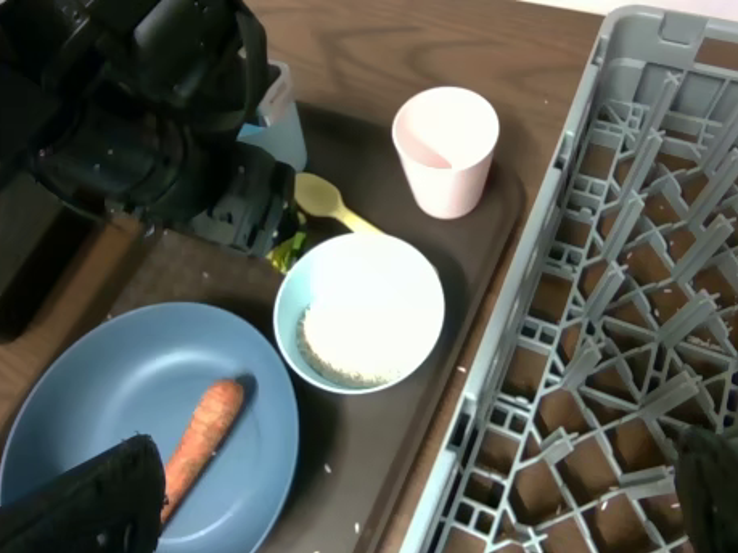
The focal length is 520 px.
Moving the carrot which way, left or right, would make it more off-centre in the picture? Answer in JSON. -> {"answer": "left"}
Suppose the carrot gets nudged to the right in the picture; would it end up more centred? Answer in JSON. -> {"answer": "yes"}
